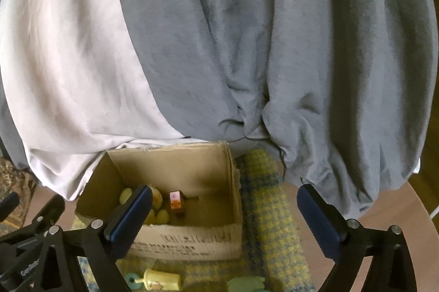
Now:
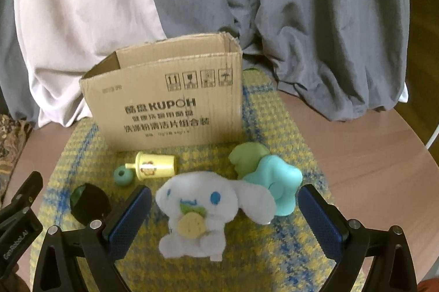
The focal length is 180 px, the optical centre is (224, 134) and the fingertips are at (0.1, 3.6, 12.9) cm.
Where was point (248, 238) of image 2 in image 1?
out of view
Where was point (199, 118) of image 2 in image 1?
[199, 253]
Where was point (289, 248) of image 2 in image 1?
out of view
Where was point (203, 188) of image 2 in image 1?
out of view
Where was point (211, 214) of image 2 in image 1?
out of view
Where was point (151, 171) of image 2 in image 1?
[158, 287]
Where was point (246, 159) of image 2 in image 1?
out of view
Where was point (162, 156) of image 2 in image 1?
[167, 274]
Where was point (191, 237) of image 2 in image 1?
out of view
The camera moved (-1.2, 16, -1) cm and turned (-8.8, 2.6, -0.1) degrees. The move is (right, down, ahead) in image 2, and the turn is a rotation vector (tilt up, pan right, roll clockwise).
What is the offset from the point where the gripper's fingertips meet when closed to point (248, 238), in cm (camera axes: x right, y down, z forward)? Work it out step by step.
Same point in image 1: out of view, so can't triangulate
Depth by eye ≈ 18.4 cm
Right of the camera ≈ 2.9 cm
Down from the camera ≈ 12.2 cm
Offset = (right, down, depth) - fingertips = (2.9, 12.2, 18.4) - (0.1, 3.6, 12.9) = (2.8, 8.6, 5.5) cm
If I closed now, would that point be between the fingertips? no
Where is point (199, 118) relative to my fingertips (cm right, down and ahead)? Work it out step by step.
Same point in image 1: (199, 253)
Lens distortion: too large to triangulate
Depth by eye ≈ 25.2 cm
Right of the camera = (x - centre x) · depth / focal length = (199 - 224) · 25.2 / 180 = -3.5 cm
Down from the camera = (y - centre y) · depth / focal length = (118 - 134) · 25.2 / 180 = -2.2 cm
Offset = (right, down, depth) - fingertips = (-3.5, -2.2, 25.2) - (0.1, 3.6, 12.9) = (-3.6, -5.8, 12.3) cm
If I closed now, would that point be between the fingertips? no
